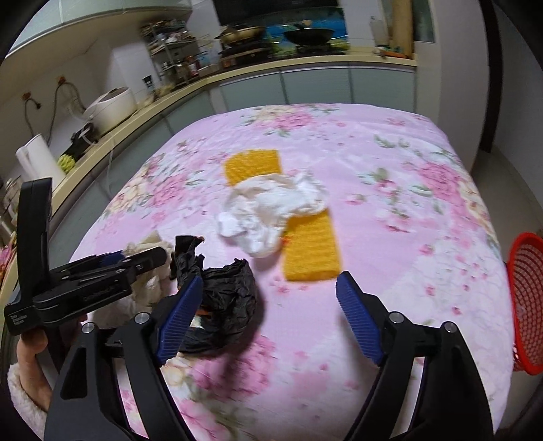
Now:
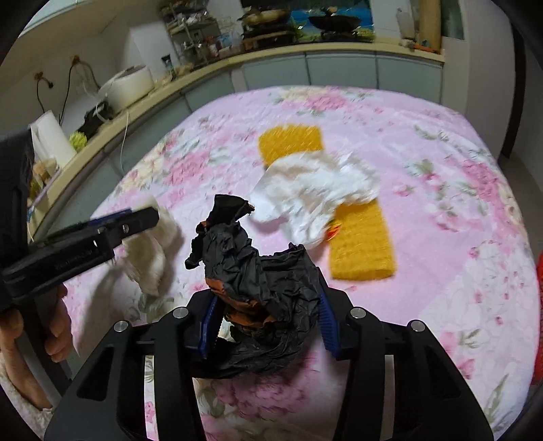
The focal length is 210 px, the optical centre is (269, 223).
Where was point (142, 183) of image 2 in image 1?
[128, 205]
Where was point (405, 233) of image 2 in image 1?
[354, 238]
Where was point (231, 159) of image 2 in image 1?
[206, 181]
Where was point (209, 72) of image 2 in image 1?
[189, 92]
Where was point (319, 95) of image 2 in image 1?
[287, 114]
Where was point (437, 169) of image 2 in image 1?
[393, 176]
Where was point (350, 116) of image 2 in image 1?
[313, 133]
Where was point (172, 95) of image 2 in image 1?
[154, 117]
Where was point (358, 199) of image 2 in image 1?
[306, 212]
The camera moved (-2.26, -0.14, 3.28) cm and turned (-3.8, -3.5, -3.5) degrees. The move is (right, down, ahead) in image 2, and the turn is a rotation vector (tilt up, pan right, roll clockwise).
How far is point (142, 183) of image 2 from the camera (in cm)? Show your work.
Same point in image 1: (128, 205)
Lens distortion: too large to triangulate
Depth by eye ≈ 30.8 cm
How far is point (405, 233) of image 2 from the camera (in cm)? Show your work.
Same point in image 1: (354, 238)
Lens distortion: too large to triangulate
Depth by eye ≈ 14.5 cm
